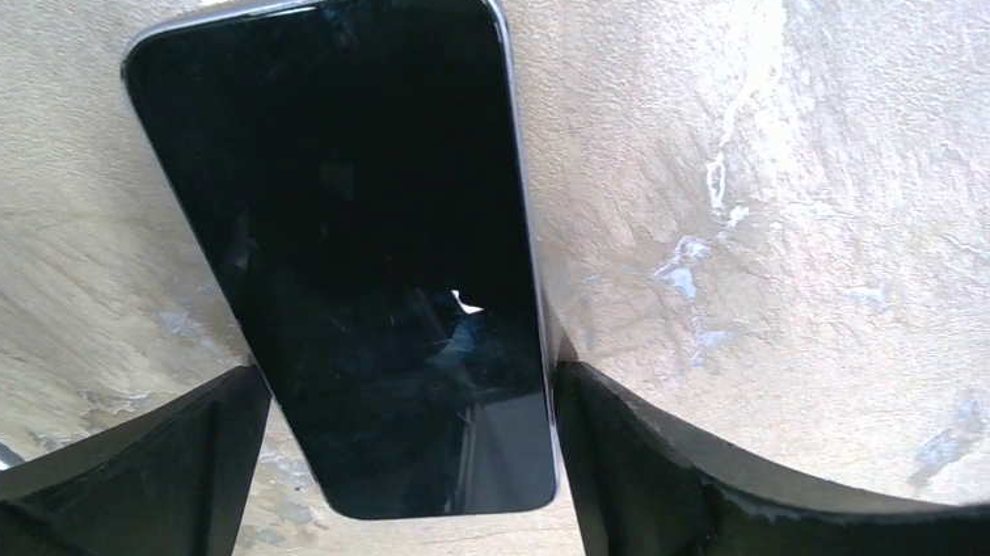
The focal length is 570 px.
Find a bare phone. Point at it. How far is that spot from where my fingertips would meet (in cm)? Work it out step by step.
Where the fingertips would meet: pixel (412, 375), depth ~ 14.8 cm
Bare phone: pixel (365, 235), depth ~ 11.5 cm
Forward = object depth - fingertip depth = 11.5 - 14.8 = -3.3 cm
Right of the fingertips ~ -0.8 cm
Down from the fingertips ~ -3.4 cm
Straight-line distance = sqrt(forward**2 + right**2 + down**2) = sqrt((-3.3)**2 + (-0.8)**2 + (-3.4)**2) = 4.8 cm
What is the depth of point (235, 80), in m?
0.098
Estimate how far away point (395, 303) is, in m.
0.125
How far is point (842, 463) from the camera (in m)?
0.172
